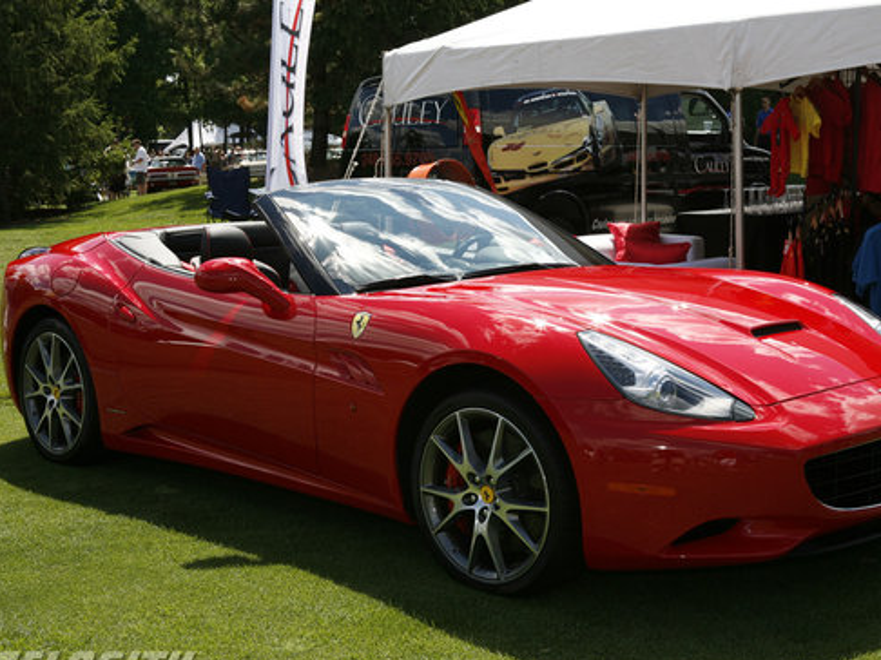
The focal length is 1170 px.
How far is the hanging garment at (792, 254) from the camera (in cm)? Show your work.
Edge pixels: (792, 234), (792, 277)
Physical span ≈ 31.7 cm
Apparent span = 277 − 234 = 43 px
Distance = focal length × physical span / apparent span = 1170 × 31.7 / 43 = 862.5 cm
